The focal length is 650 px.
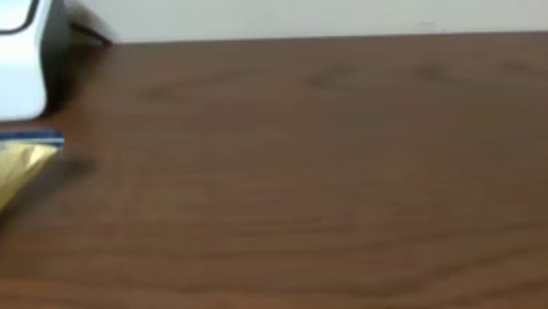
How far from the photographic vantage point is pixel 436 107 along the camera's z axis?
0.484 m

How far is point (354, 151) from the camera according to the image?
44.3cm

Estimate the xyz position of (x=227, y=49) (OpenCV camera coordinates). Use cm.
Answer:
(-4.1, -9.7, 59.9)

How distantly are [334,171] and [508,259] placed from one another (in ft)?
0.416

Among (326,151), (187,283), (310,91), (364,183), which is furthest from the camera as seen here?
(310,91)

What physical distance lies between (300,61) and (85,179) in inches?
8.70

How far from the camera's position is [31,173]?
1.317ft

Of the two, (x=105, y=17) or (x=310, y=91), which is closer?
(x=310, y=91)

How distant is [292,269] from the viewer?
349 millimetres

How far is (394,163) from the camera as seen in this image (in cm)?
42.5

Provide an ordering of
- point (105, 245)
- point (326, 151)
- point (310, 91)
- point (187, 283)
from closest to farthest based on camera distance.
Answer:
point (187, 283) < point (105, 245) < point (326, 151) < point (310, 91)

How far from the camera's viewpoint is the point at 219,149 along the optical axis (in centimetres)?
45.5

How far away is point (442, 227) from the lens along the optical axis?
1.208 ft

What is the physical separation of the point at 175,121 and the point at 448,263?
0.238 meters

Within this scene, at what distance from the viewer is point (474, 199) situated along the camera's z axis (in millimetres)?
388

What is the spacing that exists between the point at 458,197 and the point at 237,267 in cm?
14.1

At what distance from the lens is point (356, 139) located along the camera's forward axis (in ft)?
1.494

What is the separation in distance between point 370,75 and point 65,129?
24.3 centimetres

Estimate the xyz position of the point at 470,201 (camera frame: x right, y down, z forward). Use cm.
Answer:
(11.9, 2.8, 38.6)

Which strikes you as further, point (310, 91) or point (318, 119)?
point (310, 91)

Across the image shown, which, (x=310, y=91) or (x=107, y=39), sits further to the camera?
(x=107, y=39)

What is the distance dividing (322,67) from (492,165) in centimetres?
19.2

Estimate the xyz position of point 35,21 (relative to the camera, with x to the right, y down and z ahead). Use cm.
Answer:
(-17.8, -10.0, 49.7)
